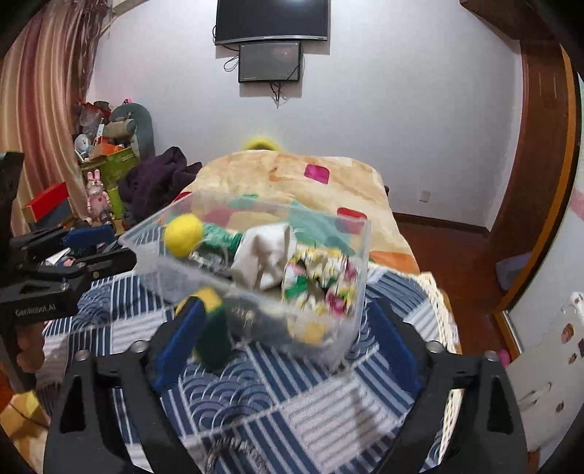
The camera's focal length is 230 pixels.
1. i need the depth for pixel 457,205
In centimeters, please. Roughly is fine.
149 centimeters.
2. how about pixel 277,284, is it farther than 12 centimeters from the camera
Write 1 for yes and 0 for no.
1
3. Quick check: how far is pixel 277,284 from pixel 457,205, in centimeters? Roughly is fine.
198 centimeters.
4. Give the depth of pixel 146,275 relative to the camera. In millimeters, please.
215 millimeters.
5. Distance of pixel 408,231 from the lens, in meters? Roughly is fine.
1.55 meters.
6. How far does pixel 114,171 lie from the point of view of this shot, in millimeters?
1165 millimeters.
